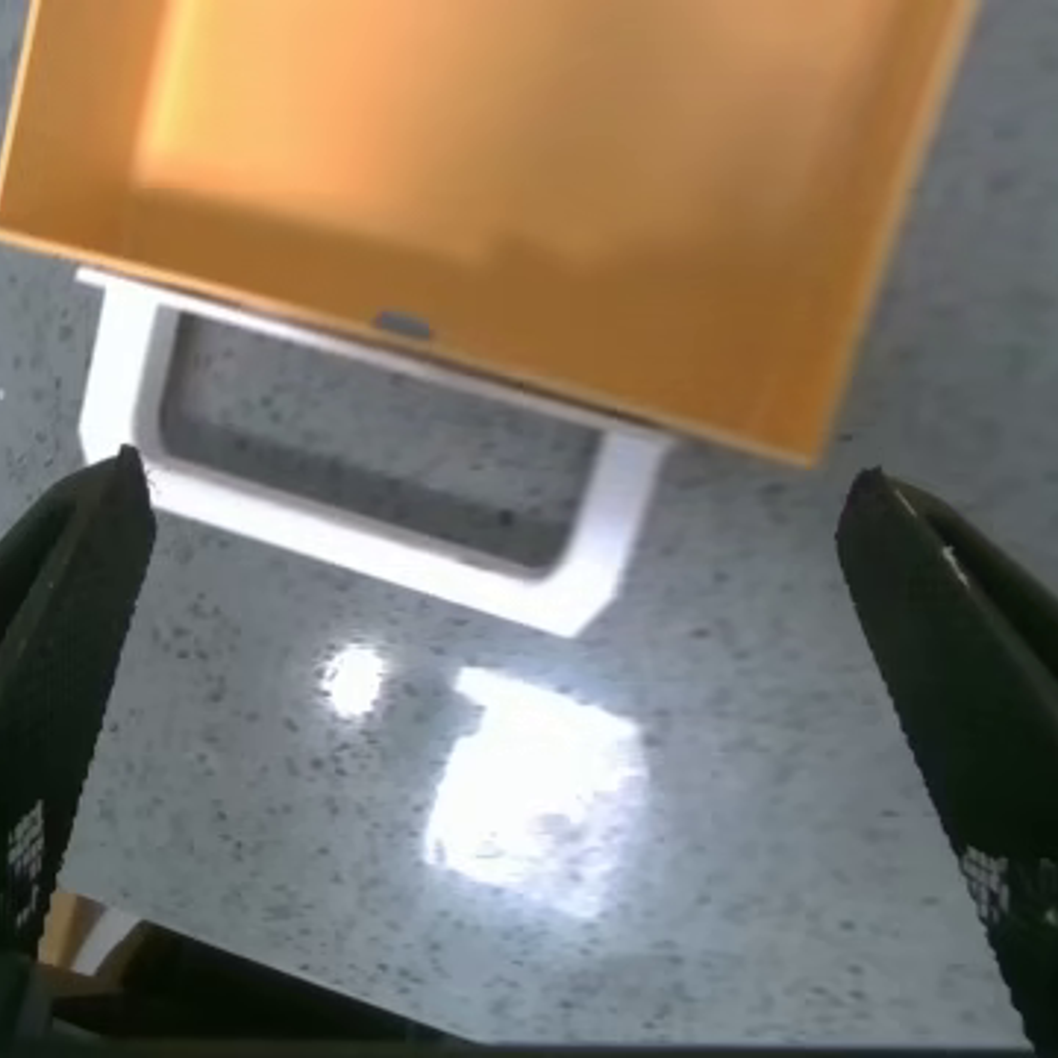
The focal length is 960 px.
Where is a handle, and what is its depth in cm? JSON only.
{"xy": [551, 598], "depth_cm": 23.8}
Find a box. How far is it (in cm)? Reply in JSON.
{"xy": [562, 192], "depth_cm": 25.7}
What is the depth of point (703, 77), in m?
0.25
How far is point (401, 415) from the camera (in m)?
0.27
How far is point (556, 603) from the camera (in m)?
0.24
